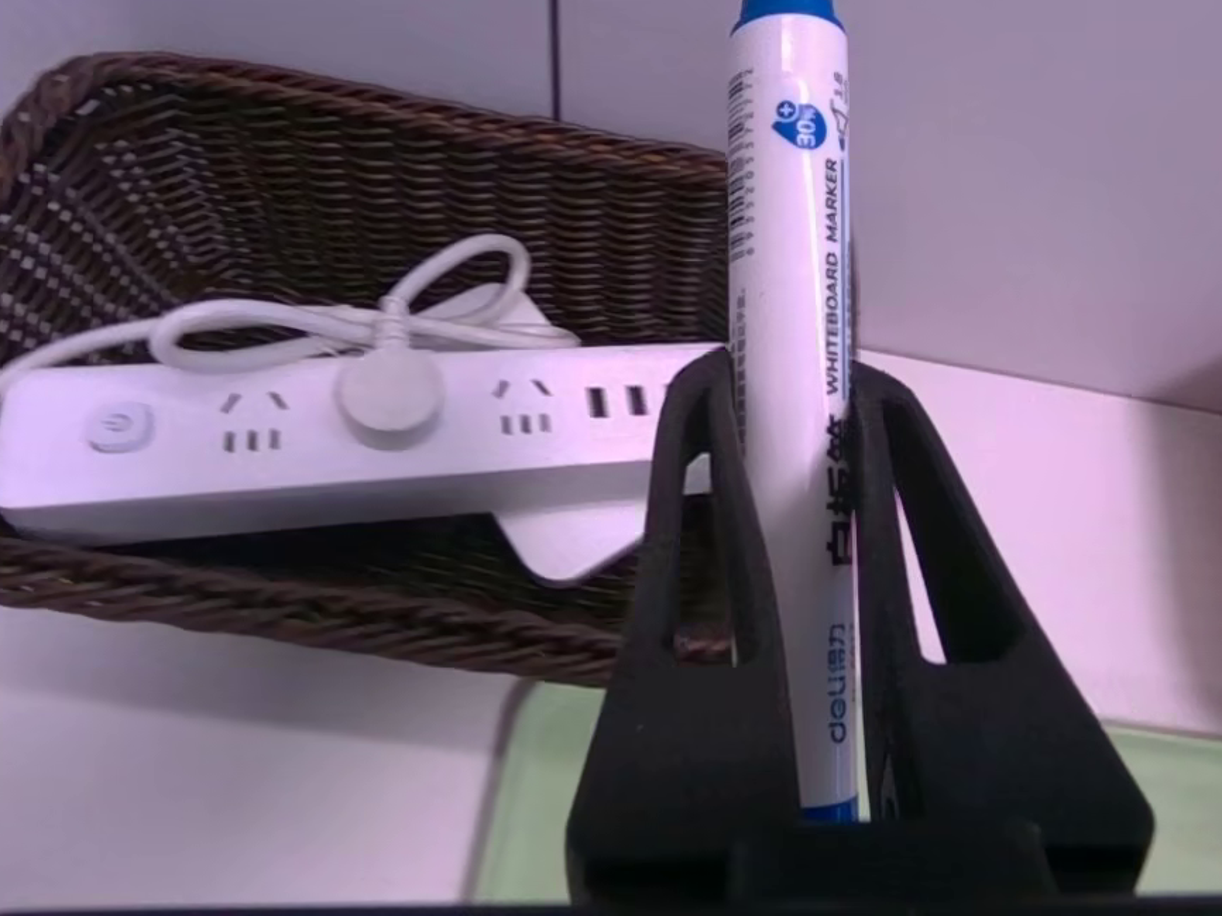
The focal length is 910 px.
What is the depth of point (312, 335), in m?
0.305
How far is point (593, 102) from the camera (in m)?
0.335
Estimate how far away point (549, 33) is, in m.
0.311
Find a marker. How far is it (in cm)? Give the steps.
Pixel: (793, 322)
Edge pixels: (739, 399), (850, 396)
Size in pixels = √((850 − 739)² + (399 − 396)²) = 111 px
True size ≈ 1.5 cm
Distance from the camera = focal length × true size ÷ size in pixels = 910 × 1.5 ÷ 111 = 12.3 cm
